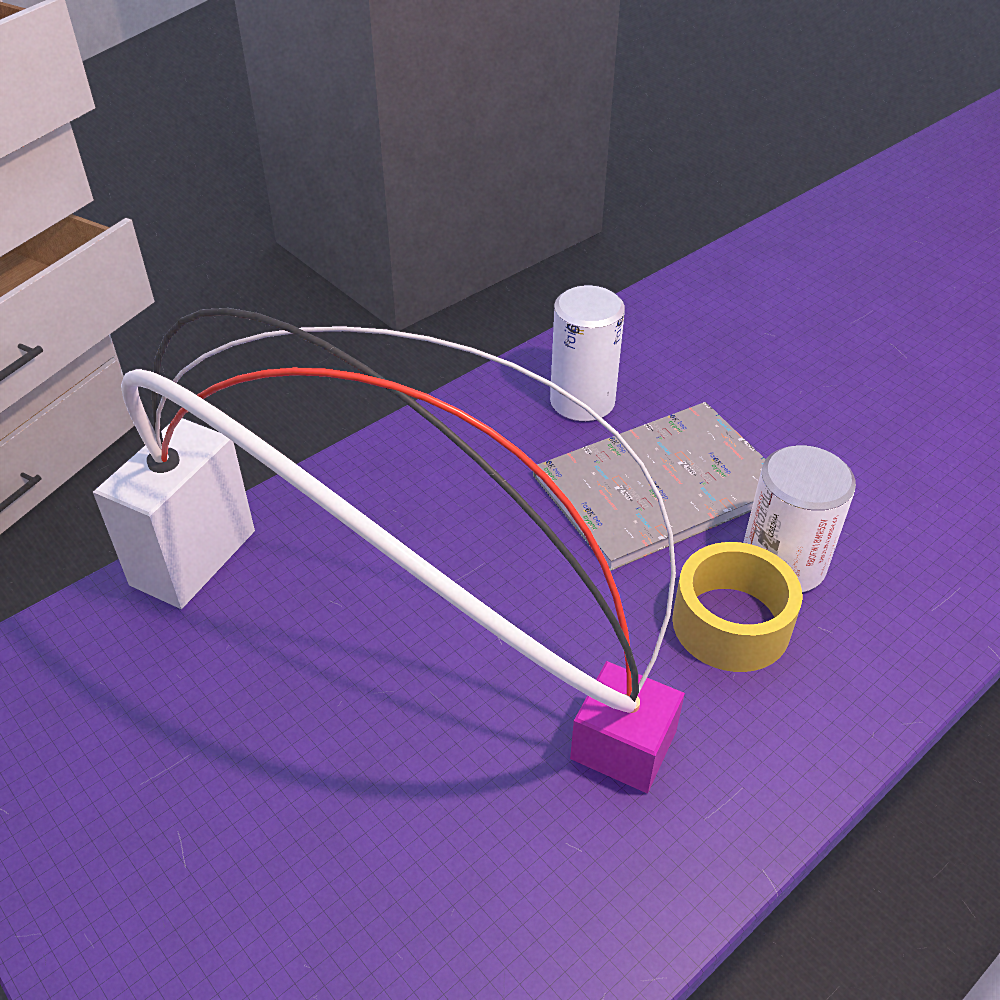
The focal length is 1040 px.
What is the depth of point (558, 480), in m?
0.966
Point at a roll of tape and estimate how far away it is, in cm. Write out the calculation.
Pixel: (748, 578)
Opposite edges: (714, 667), (755, 546)
Size in the image = sqrt((755 - 714)**2 + (667 - 546)**2) = 128 px
Real size ~ 10.7 cm
Distance = focal length * real size / size in the image = 1040 * 10.7 / 128 = 86.9 cm
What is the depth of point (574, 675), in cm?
65.2
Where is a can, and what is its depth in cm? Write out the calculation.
Pixel: (801, 509)
Opposite edges: (782, 558), (818, 448)
Size in the image = sqrt((818 - 782)**2 + (558 - 448)**2) = 116 px
Real size ~ 9.5 cm
Distance = focal length * real size / size in the image = 1040 * 9.5 / 116 = 85.2 cm
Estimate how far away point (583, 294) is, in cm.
98.9
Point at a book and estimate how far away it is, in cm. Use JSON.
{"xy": [683, 471], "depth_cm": 97.5}
